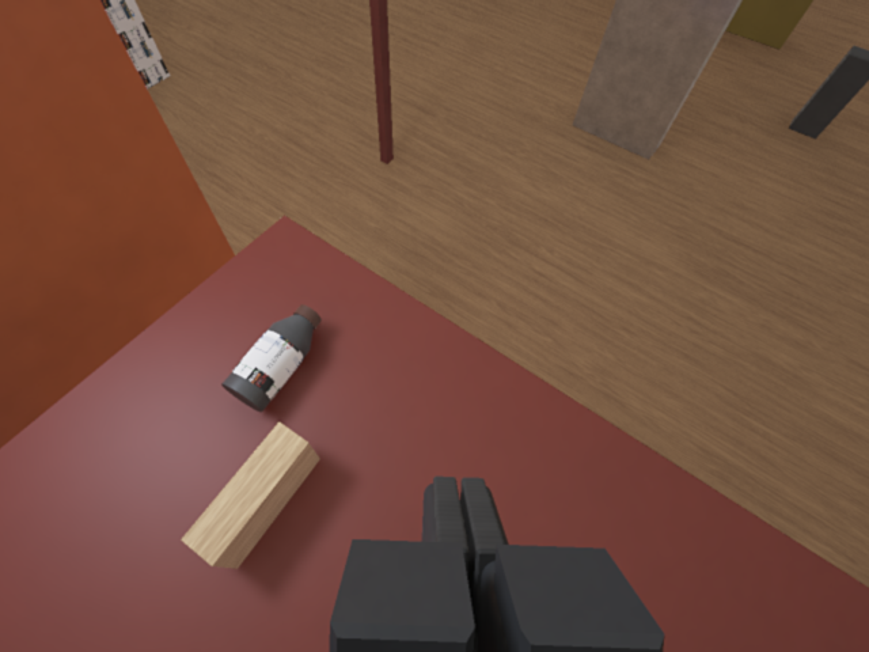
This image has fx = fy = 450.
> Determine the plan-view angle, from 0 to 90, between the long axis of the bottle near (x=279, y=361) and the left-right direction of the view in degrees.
61 degrees
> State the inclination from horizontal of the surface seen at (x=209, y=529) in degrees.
0 degrees
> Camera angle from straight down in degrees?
30 degrees
